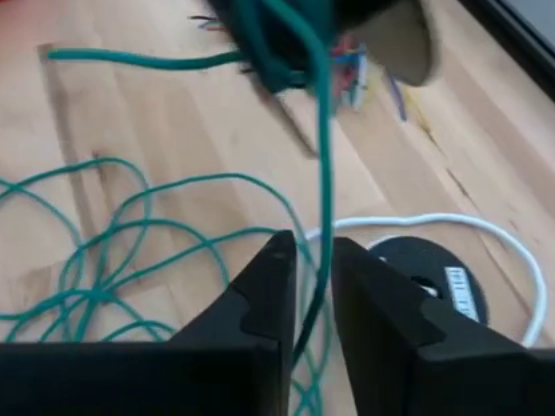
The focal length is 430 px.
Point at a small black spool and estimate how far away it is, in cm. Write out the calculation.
Position in the image: (415, 256)
Edge pixels: (388, 238), (486, 301)
Apparent size = √((486 - 388)² + (301 - 238)²) = 117 px
True size ≈ 5.5 cm
Depth = focal length × true size / apparent size = 430 × 5.5 / 117 = 20.2 cm
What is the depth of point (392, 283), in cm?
7.7
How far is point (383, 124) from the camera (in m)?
0.31
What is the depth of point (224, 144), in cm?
27.8
